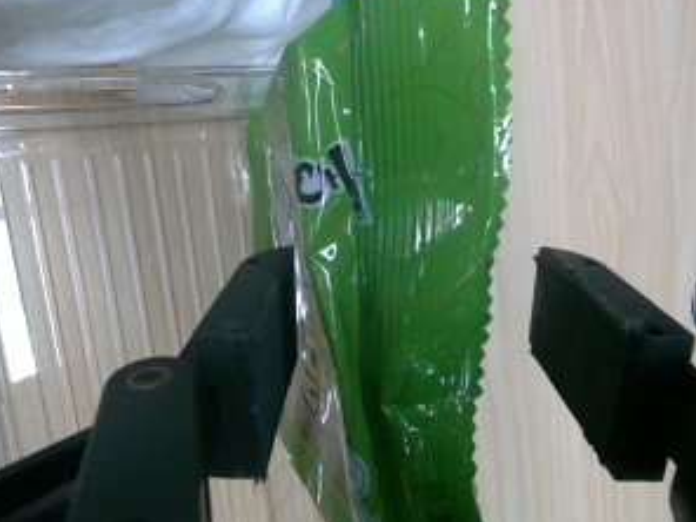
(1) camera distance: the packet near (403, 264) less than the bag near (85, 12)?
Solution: yes
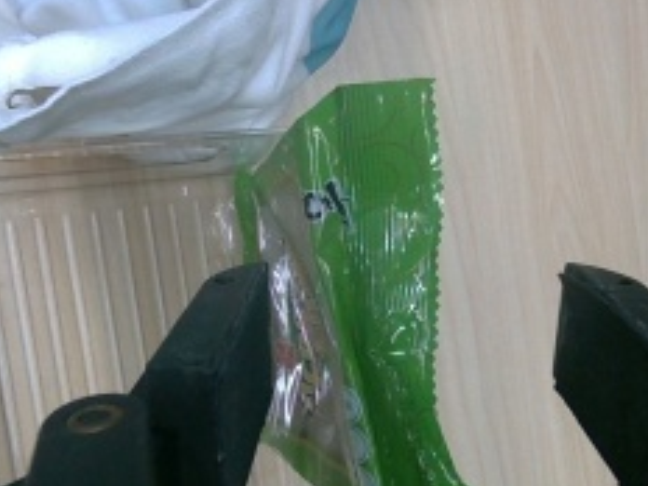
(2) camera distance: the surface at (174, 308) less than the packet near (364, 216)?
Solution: no
